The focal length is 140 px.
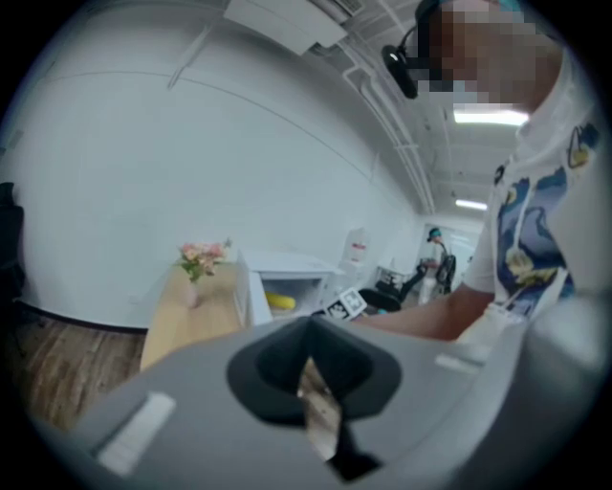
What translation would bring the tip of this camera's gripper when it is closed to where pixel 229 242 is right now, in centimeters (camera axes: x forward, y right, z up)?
(42.3, -32.0, 6.6)

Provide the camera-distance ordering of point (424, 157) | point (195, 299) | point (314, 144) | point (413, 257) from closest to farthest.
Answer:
point (195, 299)
point (314, 144)
point (424, 157)
point (413, 257)

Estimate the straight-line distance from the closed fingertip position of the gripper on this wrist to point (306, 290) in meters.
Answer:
0.597

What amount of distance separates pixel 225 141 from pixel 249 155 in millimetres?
218

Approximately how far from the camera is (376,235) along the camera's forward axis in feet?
8.533

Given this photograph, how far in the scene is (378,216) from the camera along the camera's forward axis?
97.97 inches

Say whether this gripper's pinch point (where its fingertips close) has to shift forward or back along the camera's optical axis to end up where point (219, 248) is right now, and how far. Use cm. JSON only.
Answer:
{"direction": "forward", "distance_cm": 35.0}

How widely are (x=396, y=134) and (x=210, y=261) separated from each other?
8.495 feet

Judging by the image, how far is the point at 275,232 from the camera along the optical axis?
1.317m

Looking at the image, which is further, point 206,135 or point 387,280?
point 387,280

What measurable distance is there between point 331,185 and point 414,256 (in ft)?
17.010

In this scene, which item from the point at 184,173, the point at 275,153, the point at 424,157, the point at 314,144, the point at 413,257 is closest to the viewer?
the point at 184,173

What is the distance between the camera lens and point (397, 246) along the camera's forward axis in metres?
3.497

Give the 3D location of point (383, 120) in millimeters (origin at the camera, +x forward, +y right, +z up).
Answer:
(1370, 982, 1613)

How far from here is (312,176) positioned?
1.426m

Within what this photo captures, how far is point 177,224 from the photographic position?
0.811 metres

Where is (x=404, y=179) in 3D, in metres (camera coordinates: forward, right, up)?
(3.040, 2.457, 1.670)

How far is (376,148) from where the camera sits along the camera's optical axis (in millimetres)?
2074

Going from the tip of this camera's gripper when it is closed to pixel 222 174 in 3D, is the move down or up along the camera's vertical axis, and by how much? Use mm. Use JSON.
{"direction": "up", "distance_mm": 586}

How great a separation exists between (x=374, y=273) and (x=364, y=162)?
7.235ft

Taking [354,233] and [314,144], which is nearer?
[314,144]

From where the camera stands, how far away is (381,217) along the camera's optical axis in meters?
2.573

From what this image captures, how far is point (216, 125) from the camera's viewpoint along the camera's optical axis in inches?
31.07

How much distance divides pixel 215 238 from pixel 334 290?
3.111 ft

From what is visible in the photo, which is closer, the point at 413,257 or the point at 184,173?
the point at 184,173

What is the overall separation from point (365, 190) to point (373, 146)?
822mm

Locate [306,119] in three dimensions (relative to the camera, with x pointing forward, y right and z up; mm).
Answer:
(1219, -9, 1320)
